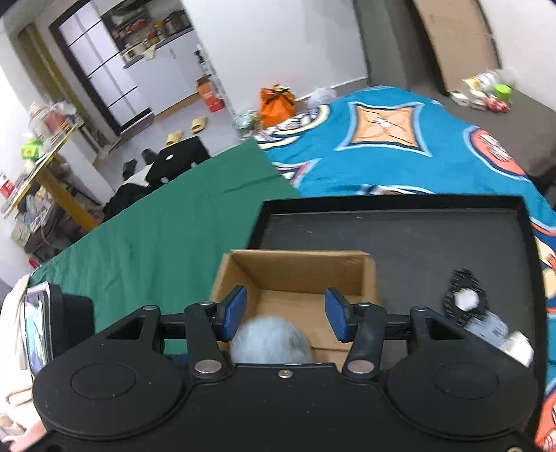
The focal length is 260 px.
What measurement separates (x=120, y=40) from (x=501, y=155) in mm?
3187

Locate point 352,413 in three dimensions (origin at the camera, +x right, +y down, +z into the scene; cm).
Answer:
(1.4, 3.7, 4.1)

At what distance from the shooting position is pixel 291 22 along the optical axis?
43.11 inches

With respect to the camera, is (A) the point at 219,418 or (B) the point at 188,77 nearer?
(A) the point at 219,418

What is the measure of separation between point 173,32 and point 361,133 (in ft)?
8.300

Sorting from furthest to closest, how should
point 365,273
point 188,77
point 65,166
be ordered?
point 188,77 > point 65,166 > point 365,273

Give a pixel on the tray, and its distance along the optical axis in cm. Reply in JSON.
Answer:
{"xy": [417, 236], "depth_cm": 31.1}

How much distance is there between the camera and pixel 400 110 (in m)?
0.485

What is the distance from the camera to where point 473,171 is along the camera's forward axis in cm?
33.9

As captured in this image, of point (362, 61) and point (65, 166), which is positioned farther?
point (362, 61)

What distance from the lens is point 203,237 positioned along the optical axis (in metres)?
0.455

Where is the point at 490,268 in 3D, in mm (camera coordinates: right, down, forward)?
(259, 48, 249)

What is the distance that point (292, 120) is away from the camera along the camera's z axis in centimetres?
58.9

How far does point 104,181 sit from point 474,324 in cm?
209.2

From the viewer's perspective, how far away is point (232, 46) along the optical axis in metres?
1.155

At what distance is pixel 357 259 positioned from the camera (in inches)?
8.91

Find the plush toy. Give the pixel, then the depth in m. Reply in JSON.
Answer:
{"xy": [269, 342], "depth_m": 0.220}

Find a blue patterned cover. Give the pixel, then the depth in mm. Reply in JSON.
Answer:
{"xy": [382, 139], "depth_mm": 454}

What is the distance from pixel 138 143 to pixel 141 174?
36.65 inches

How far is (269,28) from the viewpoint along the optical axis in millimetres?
1103

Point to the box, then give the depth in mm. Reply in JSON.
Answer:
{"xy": [299, 275], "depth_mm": 276}
